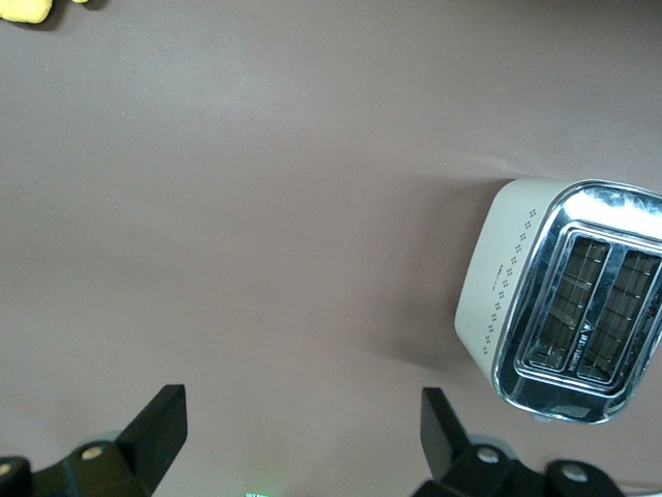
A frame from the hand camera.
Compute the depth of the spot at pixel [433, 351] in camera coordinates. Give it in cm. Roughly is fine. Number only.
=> 60
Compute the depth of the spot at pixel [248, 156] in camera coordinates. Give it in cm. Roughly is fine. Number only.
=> 56
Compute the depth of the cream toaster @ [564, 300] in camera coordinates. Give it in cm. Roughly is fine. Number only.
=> 43
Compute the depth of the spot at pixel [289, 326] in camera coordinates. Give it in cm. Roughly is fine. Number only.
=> 60
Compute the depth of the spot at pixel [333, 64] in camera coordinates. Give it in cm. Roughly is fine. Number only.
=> 53
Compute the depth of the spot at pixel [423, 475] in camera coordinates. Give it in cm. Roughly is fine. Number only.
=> 64
